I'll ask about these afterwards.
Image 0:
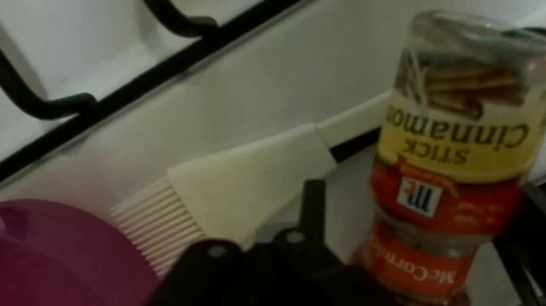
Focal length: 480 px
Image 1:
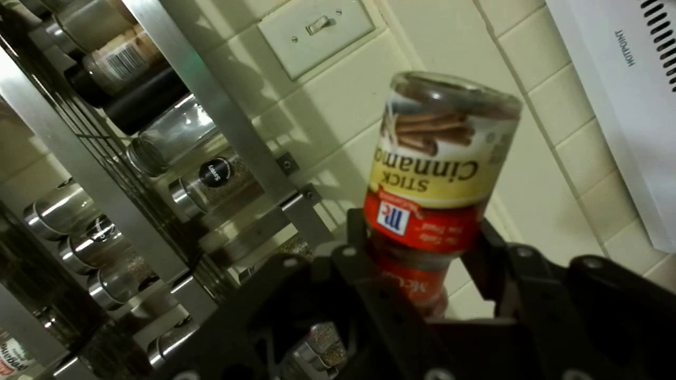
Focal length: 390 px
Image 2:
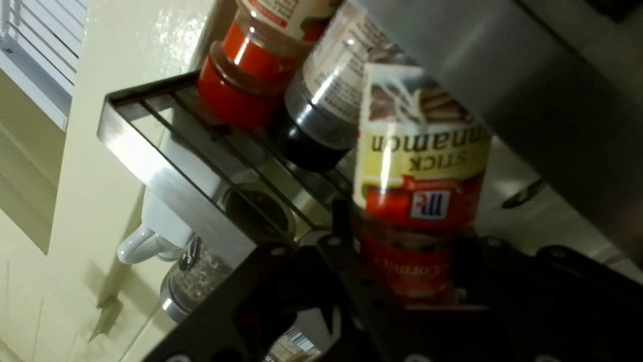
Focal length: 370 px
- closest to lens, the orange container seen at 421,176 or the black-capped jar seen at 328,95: the orange container
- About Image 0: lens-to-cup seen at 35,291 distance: 233 mm
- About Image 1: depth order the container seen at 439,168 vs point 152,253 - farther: point 152,253
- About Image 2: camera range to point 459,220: 131 mm
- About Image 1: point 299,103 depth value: 449 mm
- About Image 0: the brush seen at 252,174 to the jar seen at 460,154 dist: 89 mm
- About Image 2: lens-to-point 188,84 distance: 205 mm
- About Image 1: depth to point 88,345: 364 mm
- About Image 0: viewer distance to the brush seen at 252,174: 197 mm
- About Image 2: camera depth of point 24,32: 447 mm
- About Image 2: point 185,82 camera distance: 204 mm
